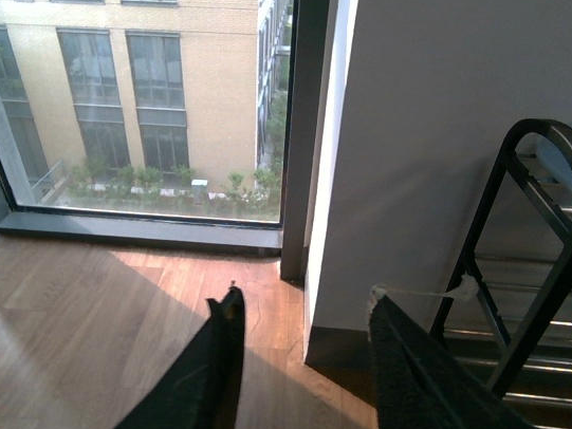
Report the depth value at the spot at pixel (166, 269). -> About 42.8 inches
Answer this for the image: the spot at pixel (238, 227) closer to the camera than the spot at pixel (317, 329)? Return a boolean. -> False
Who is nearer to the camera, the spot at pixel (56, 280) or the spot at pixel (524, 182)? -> The spot at pixel (524, 182)
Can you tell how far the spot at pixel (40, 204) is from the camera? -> About 45.9 inches
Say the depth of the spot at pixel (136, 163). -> About 40.8 inches
